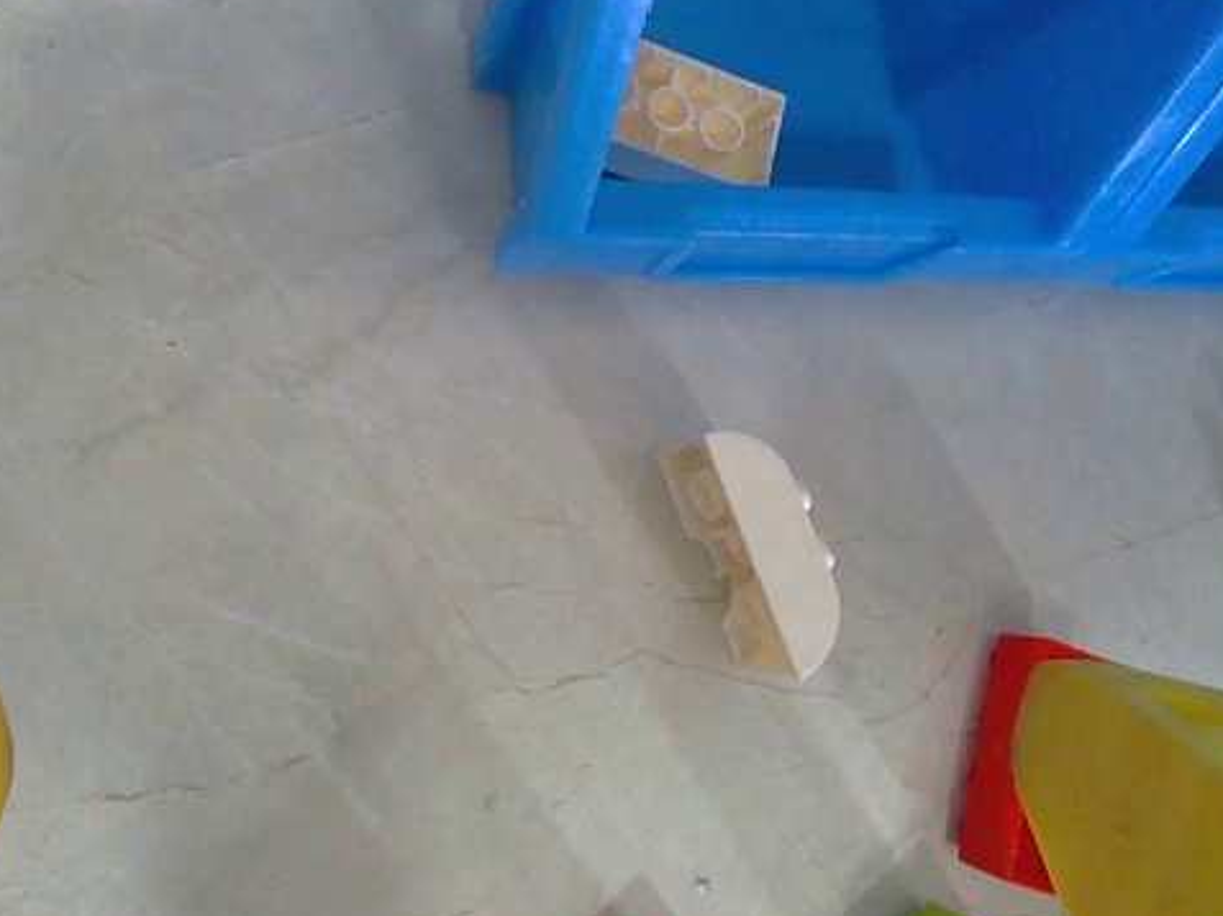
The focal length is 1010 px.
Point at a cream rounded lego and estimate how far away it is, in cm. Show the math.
Pixel: (760, 547)
Edge pixels: (714, 431), (809, 675)
Size in the image = √((809 - 714)² + (675 - 431)²) = 262 px
Physical size ≈ 6.3 cm
Distance = focal length × physical size / size in the image = 1010 × 6.3 / 262 = 24.3 cm
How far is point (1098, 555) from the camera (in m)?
0.310
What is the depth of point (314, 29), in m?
0.279
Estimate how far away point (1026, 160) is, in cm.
26.7
